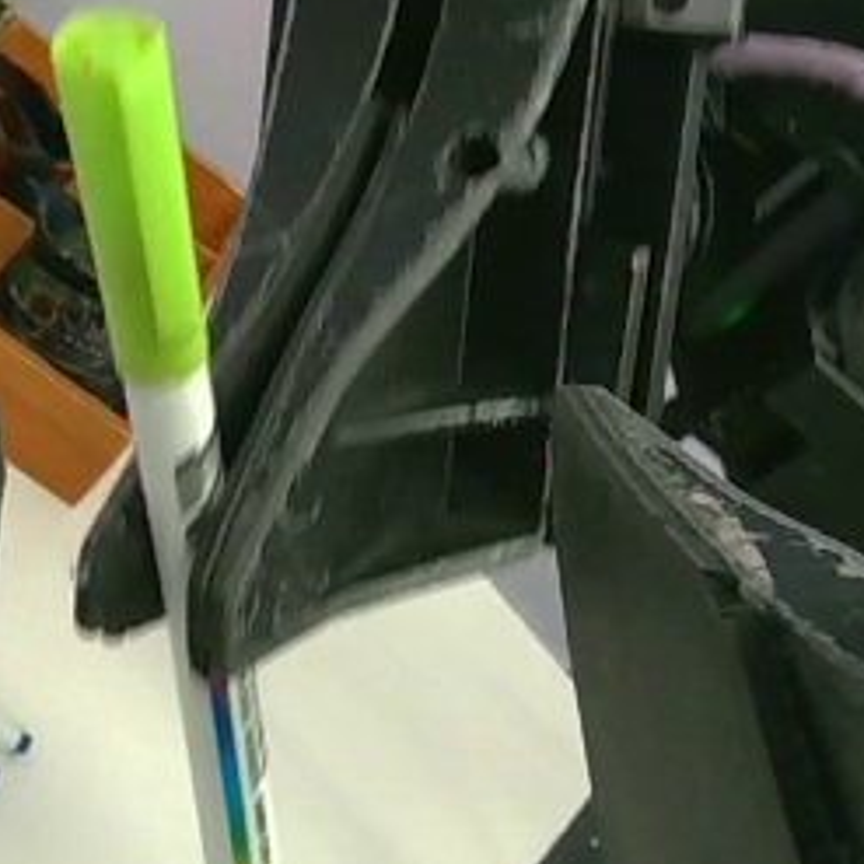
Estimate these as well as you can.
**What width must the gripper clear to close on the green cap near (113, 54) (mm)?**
The breadth of the green cap near (113, 54) is about 10 millimeters.

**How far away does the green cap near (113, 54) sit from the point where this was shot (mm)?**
Measured from the camera, the green cap near (113, 54) is 134 millimeters away.

